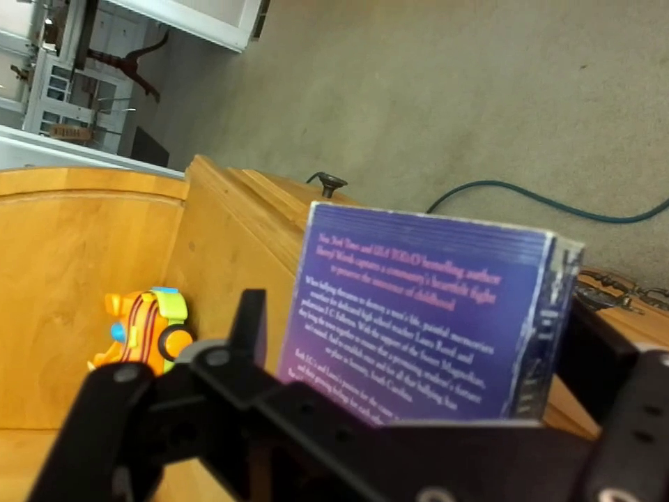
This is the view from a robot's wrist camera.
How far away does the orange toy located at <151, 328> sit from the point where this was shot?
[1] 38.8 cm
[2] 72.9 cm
[1] 38.8 cm
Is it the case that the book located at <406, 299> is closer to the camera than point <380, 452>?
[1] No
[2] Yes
[1] No
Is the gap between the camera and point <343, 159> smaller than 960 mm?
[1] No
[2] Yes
[1] No
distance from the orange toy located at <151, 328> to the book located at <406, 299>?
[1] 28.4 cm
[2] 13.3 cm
[1] 28.4 cm
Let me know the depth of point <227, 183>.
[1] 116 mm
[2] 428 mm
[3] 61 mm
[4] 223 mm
[2] 428 mm
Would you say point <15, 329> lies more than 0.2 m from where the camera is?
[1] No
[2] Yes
[2] Yes
